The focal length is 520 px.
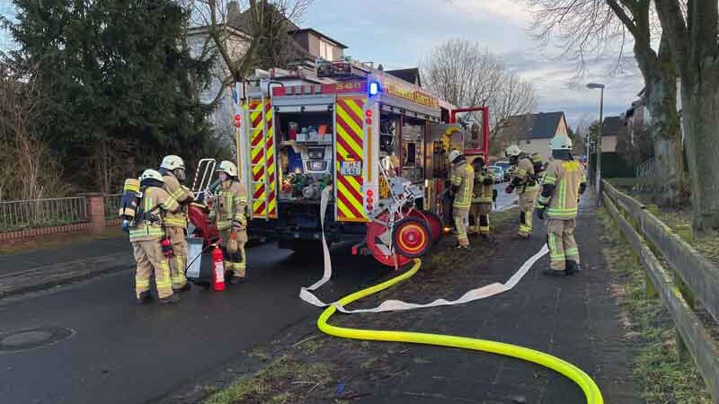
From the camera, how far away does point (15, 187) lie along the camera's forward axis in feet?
36.0

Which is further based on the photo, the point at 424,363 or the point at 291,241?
the point at 291,241

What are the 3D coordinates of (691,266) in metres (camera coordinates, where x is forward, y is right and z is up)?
(3.10, 1.98, -0.38)

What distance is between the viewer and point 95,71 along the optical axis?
11.8m

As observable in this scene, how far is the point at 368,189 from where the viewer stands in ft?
22.1

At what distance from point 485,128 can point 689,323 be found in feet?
23.5

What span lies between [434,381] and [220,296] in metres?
3.53

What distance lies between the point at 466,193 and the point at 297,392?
5.94 m

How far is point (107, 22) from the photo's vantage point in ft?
38.6

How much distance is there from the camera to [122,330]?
509 centimetres

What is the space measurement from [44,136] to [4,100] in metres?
1.11

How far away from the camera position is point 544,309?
203 inches

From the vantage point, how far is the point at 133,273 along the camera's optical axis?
800 centimetres

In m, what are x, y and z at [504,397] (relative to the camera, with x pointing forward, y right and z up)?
(3.28, 0.92, -1.23)

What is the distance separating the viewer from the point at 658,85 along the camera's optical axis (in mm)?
14953

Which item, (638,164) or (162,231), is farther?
(638,164)

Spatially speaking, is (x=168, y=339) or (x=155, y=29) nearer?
(x=168, y=339)

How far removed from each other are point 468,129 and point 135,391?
8340mm

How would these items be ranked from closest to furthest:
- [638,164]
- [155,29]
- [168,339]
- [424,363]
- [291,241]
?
[424,363]
[168,339]
[291,241]
[155,29]
[638,164]

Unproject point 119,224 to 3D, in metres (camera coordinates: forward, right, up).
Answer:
(12.34, -5.68, -0.54)

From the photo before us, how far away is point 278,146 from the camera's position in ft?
24.0

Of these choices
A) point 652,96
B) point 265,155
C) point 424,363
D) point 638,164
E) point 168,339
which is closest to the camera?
point 424,363

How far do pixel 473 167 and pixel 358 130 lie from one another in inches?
152
